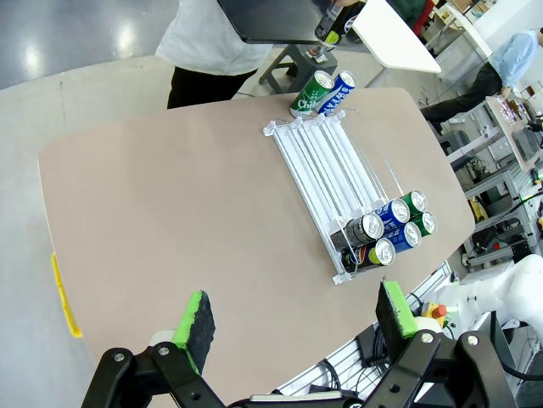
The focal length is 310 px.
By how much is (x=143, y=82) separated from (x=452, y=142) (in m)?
2.363

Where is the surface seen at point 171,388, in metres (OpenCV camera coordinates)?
(-0.030, 0.054, 0.078)

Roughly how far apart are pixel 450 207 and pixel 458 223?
6.4cm

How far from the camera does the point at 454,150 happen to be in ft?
7.286

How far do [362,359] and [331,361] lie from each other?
108 mm

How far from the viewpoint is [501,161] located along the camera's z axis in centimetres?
287.5

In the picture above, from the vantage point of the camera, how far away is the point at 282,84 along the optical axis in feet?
6.439

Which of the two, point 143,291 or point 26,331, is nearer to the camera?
point 143,291

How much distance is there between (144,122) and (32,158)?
1126mm

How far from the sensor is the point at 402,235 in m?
0.566

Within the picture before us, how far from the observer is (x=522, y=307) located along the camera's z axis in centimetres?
60.1

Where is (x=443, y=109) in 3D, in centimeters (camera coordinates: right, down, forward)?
(152.4, -87.1, 233.3)

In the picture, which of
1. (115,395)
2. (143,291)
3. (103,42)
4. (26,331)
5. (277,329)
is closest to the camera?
(115,395)

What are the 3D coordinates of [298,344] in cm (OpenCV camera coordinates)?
(5.2, 26.3, 55.1)

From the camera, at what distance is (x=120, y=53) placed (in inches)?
64.14

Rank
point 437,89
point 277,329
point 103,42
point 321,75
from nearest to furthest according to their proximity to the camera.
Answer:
point 277,329
point 321,75
point 103,42
point 437,89

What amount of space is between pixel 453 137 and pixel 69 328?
9.300 ft

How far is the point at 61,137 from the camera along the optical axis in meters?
0.491

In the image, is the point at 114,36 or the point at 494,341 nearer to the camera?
the point at 494,341

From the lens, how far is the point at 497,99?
1.788m

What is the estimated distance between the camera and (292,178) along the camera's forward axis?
2.195 feet

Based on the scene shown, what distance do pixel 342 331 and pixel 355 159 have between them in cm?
42.6

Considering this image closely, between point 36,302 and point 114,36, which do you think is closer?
point 36,302
